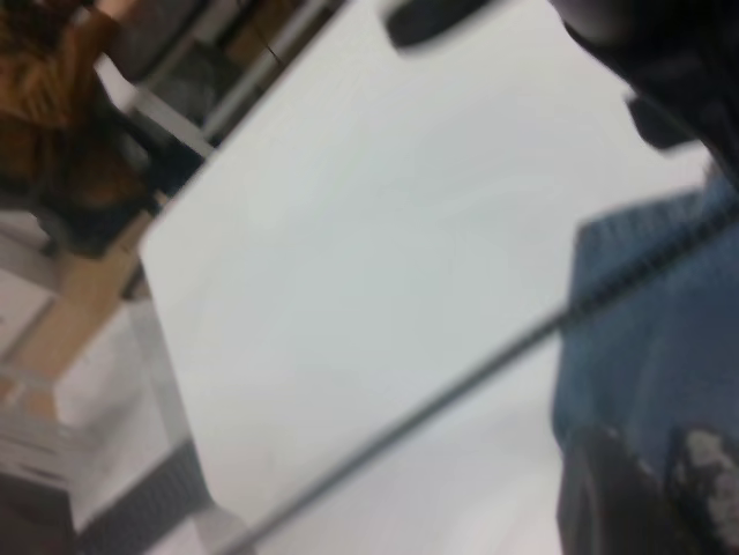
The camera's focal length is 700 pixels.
**Question:** Report the depth value at pixel (633, 534).
**Answer:** 0.090 meters

**Question:** Report the depth value at pixel (599, 451).
**Answer:** 0.114 meters

**Question:** Estimate how far from the lens pixel (684, 501) is.
**Answer:** 0.099 meters

**Question:** Measure pixel (684, 501) to pixel (680, 486), straight line.
**Answer:** 0.004 meters

**Question:** Range to pixel (680, 486)?
**Answer:** 0.102 meters

**Question:** Q: distance between pixel (680, 528) and pixel (633, 534)?
**Answer:** 0.007 meters

